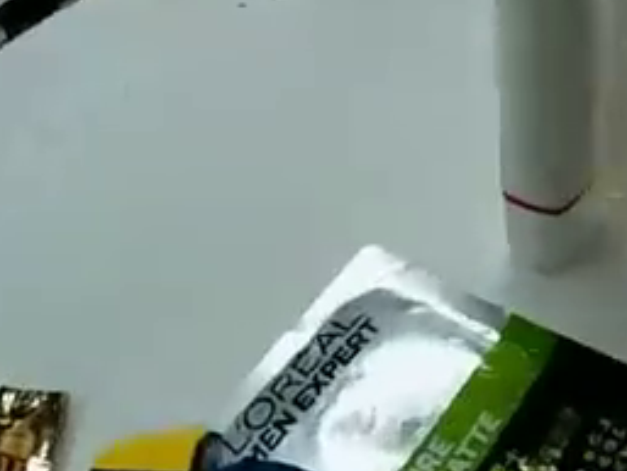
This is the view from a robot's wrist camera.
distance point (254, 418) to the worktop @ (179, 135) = 0.209 m
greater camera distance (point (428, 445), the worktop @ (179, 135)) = the worktop @ (179, 135)
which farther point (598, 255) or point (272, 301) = point (272, 301)
